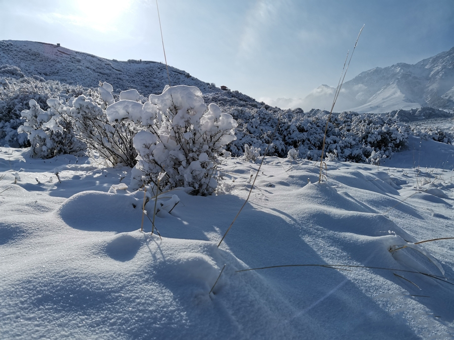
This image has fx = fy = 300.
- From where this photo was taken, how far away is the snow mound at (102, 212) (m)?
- 1.69 m
